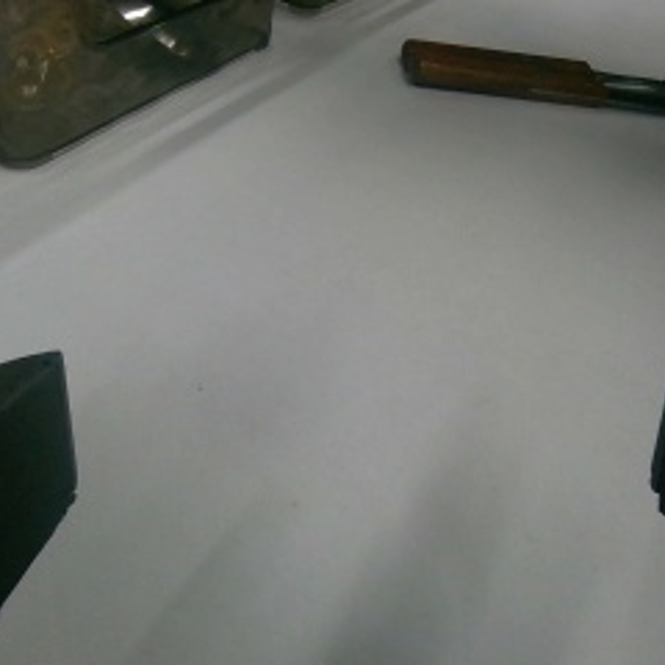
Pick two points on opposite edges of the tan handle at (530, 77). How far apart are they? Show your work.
Real span ≈ 10.0 cm
Edges: (403, 61), (601, 86)
Span in pixels = √((601 - 403)² + (86 - 61)²) = 200 px
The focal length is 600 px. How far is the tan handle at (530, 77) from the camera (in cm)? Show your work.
Depth = focal length · real span / span in pixels = 600 · 10.0 / 200 = 30.0 cm
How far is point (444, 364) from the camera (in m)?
0.18
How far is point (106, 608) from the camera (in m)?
0.12
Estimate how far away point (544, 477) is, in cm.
15.9
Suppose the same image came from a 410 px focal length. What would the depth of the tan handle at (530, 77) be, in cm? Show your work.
Depth = focal length · real span / span in pixels = 410 · 10.0 / 200 = 20.5 cm
